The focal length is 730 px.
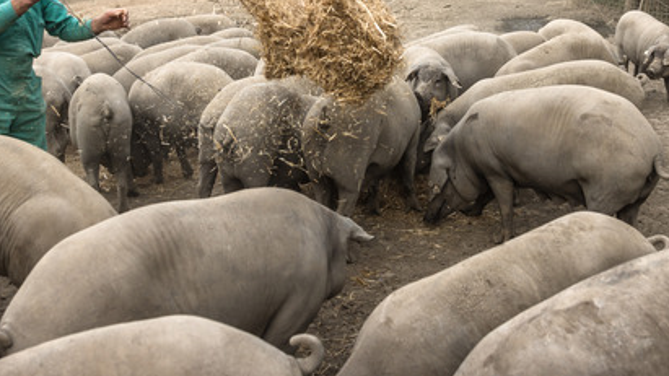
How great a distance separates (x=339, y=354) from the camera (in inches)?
209

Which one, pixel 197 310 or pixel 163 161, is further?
pixel 163 161

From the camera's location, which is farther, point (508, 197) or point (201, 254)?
point (508, 197)

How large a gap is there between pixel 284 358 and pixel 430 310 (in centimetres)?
103

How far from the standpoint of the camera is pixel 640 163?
6.12 m

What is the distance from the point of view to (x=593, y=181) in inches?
247

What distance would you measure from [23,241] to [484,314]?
112 inches

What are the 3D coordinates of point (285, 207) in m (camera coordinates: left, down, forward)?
(0.31, 0.12, 4.65)

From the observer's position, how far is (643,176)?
615cm

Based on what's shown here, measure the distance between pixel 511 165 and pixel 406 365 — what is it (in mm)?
3462

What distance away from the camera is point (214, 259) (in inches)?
166

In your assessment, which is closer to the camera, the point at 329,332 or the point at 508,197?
the point at 329,332

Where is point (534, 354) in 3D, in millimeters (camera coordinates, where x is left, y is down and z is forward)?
(-881, 726, 3292)

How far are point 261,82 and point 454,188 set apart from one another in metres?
2.20

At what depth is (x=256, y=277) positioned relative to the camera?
4.34 metres

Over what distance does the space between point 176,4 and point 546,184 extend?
54.3 ft

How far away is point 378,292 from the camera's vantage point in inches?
243

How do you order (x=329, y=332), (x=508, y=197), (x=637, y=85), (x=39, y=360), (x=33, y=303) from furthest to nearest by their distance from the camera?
(x=637, y=85)
(x=508, y=197)
(x=329, y=332)
(x=33, y=303)
(x=39, y=360)

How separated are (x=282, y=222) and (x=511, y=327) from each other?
1.65 metres

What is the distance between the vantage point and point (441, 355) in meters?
3.86

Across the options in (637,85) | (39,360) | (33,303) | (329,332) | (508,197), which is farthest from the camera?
(637,85)

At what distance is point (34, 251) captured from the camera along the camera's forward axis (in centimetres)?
454

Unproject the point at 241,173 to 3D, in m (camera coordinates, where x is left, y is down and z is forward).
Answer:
(0.86, -0.14, 6.77)
